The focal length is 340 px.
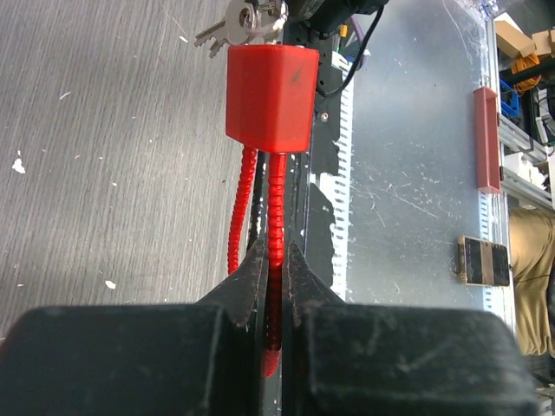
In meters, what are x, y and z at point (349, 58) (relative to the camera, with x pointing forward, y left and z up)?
(0.466, -0.098, 0.208)

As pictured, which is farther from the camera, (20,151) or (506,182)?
(506,182)

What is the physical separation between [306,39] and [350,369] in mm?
440

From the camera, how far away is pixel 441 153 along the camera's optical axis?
1.865 ft

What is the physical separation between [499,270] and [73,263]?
0.662 meters

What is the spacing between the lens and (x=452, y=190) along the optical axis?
571 millimetres

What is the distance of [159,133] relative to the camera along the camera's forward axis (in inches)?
11.82

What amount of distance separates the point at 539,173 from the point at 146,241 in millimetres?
908

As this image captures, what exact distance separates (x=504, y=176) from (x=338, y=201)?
437 millimetres

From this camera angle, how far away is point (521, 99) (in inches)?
122.54

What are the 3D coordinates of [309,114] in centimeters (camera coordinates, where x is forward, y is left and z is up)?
(10.3, -1.0, 2.9)

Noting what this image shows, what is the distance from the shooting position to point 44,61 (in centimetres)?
25.6

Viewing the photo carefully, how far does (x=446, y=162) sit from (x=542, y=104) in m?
3.478

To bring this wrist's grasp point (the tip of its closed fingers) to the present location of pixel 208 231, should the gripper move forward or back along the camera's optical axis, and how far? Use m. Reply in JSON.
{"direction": "forward", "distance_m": 0.164}

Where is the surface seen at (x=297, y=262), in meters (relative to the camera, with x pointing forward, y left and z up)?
(0.114, -0.006, -0.018)

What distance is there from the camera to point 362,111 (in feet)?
1.526

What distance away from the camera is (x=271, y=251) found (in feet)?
0.378

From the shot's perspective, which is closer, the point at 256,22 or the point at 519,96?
the point at 256,22

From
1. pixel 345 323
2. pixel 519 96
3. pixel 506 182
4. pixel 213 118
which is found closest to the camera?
pixel 345 323

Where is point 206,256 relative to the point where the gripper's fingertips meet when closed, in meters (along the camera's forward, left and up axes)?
(0.160, 0.062, -0.025)

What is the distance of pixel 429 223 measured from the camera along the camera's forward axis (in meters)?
0.518

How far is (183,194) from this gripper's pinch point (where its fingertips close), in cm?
17.9

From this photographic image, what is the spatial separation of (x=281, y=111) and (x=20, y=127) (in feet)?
0.778

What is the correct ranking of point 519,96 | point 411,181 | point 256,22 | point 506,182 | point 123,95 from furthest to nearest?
point 519,96 > point 506,182 > point 411,181 > point 123,95 > point 256,22

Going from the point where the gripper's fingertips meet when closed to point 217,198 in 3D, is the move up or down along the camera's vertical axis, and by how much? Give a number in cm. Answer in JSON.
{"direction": "up", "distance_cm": 2.7}

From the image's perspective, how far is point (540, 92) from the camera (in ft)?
10.358

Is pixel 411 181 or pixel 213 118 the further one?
pixel 411 181
